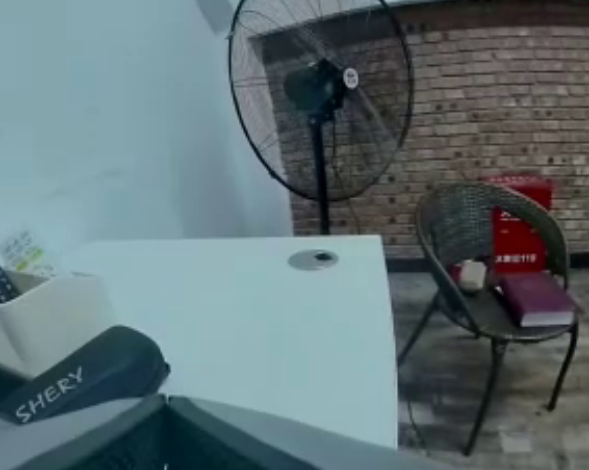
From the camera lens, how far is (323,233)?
1.22 metres

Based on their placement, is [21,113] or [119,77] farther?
[119,77]

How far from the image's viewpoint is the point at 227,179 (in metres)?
1.49

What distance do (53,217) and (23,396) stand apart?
538 millimetres

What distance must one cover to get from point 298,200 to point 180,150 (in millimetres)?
960

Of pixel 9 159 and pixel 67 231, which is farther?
pixel 67 231

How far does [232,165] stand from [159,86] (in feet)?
2.10

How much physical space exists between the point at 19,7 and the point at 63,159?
0.37 m

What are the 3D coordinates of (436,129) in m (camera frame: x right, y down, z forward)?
(0.749, -0.529, 1.673)

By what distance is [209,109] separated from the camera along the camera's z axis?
1.33 metres

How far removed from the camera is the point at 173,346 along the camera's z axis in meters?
0.28

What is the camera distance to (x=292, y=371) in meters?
0.25

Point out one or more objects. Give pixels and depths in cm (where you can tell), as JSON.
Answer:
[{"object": "case", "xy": [71, 377], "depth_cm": 13.6}, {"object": "fan", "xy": [317, 90], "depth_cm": 100.2}, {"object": "chair", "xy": [496, 267]}]

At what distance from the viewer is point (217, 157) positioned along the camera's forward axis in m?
1.39

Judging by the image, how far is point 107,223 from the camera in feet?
2.21

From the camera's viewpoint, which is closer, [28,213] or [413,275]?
[28,213]

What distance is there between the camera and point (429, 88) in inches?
63.40

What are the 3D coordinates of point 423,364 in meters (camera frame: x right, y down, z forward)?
(0.556, 0.517, 1.309)
